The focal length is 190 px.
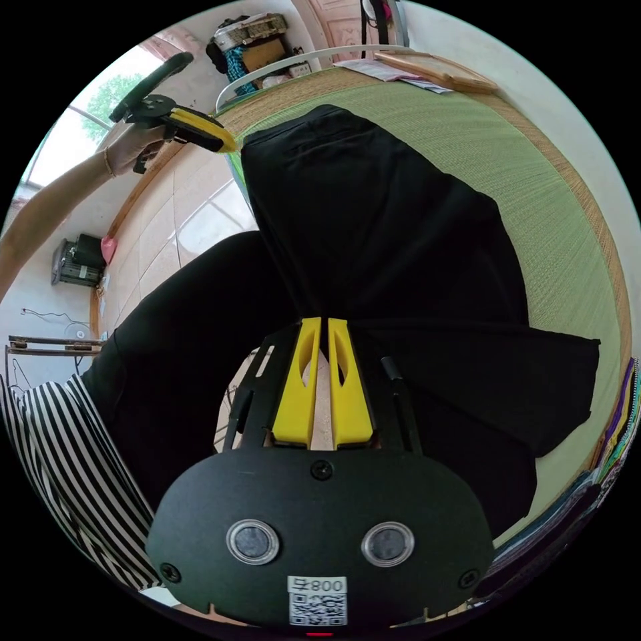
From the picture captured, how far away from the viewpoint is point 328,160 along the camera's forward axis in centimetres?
32.9

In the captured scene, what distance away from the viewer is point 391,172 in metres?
0.31

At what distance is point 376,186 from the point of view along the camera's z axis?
31.3 centimetres

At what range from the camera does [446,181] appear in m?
0.28

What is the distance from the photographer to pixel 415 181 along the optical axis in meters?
0.29

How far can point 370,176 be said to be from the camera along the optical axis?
31.5 cm

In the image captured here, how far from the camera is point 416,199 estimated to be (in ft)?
0.97
